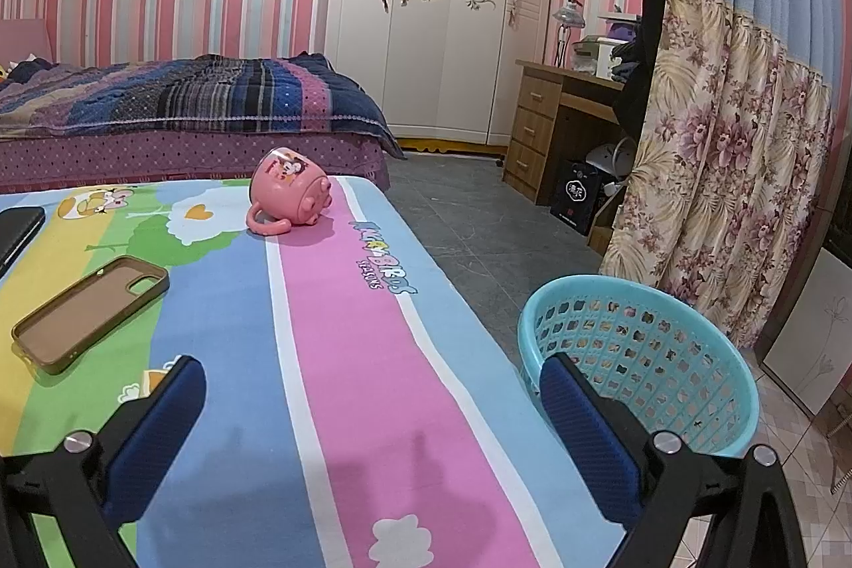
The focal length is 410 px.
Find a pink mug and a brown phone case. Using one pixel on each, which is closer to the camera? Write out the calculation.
Pink mug: pixel (289, 186), depth ≈ 42.4 cm
Brown phone case: pixel (68, 323), depth ≈ 26.1 cm
Compare the depths: 26.1 < 42.4
Answer: brown phone case
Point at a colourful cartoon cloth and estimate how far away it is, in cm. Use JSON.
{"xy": [370, 494], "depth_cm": 18.9}
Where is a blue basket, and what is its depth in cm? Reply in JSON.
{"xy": [647, 350], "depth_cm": 37.1}
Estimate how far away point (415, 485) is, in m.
0.195
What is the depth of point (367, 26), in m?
2.285
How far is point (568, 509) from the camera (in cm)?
17.4
